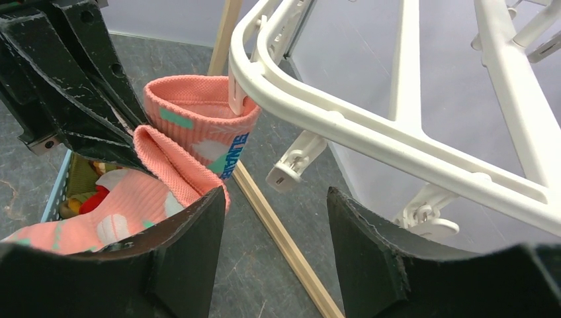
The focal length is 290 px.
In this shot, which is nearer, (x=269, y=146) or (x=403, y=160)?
(x=403, y=160)

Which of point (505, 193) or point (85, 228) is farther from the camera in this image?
point (85, 228)

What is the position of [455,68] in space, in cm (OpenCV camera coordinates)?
(32.7, -16.9, 52.5)

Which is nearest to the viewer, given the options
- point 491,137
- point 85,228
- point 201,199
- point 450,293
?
point 450,293

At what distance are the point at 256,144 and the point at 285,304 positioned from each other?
355 millimetres

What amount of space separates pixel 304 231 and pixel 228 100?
0.465 metres

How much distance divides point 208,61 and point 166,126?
27.41 inches

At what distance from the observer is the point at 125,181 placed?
0.800 feet

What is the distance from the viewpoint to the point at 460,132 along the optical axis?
1.697 feet

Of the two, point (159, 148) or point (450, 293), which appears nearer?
point (450, 293)

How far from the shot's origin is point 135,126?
0.624 feet

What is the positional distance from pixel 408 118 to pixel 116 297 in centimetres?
13.2

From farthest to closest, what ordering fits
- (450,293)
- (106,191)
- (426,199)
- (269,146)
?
(269,146) → (106,191) → (426,199) → (450,293)

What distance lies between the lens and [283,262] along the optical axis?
544 millimetres

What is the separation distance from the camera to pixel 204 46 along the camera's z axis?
0.843 meters

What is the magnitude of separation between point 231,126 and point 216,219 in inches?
2.95

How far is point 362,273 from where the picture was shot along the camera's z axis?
8.8 cm

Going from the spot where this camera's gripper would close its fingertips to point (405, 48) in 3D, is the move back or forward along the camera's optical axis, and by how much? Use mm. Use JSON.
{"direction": "forward", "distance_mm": 27}

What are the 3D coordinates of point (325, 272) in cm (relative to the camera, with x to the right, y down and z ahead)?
(9.2, 22.3, 56.5)

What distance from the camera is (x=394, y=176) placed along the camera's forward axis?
2.103 ft

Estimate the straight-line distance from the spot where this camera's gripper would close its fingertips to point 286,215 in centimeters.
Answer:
47.0

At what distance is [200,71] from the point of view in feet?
2.535

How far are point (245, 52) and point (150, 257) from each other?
0.115 metres

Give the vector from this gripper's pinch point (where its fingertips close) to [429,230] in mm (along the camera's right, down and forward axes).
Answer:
(83, 21, 3)

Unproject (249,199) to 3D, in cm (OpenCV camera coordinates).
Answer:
(-6.2, 8.0, 58.7)

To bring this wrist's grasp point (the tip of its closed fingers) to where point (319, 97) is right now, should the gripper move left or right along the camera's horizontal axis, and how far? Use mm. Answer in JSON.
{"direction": "right", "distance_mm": 20}

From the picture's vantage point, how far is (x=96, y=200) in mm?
403
